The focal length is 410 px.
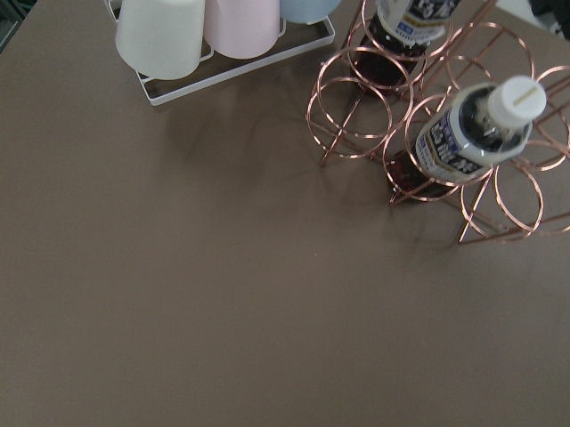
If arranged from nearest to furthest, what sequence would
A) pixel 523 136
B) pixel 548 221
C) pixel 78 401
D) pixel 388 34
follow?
pixel 523 136 → pixel 388 34 → pixel 78 401 → pixel 548 221

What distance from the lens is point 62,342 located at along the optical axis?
0.41m

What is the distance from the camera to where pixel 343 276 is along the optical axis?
0.43 metres

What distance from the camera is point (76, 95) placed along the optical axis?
436 mm

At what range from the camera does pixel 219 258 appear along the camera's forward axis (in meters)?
0.43

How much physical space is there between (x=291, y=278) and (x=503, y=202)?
0.24 meters

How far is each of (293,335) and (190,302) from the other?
4.35 inches

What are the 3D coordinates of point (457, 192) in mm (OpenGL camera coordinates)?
(182, 25, -439)

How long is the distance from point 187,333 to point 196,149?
190 millimetres

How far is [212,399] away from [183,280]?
122 mm

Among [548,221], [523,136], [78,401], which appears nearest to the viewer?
[523,136]

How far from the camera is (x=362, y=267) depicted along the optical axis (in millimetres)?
429

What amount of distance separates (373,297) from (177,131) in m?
0.27

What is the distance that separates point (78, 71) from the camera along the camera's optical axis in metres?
0.44

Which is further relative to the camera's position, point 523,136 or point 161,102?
point 161,102

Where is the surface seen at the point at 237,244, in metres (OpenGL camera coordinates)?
(-0.050, -0.029, -0.428)

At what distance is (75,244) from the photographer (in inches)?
16.65

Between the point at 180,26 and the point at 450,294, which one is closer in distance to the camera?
the point at 180,26

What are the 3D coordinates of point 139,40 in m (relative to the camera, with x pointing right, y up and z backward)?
(-0.112, 0.135, -0.318)

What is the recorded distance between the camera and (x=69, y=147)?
0.43m

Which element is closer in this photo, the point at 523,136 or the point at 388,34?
the point at 523,136

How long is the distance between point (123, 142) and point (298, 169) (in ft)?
0.61

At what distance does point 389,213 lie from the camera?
1.427 ft
